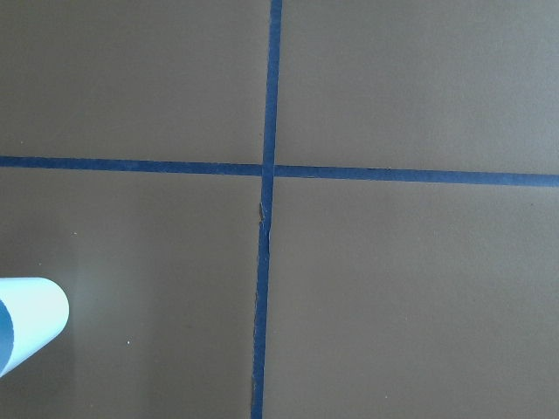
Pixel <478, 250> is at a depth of 13.4 in.
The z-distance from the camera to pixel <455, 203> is 13.5 in.
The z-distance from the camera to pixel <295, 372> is 13.6 in.
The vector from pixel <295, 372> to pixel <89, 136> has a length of 10.8 in.
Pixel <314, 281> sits 13.7 in from the camera.
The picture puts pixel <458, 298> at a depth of 13.4 in.
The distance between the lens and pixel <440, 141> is 13.5 in.
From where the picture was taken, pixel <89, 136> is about 14.2 in away.
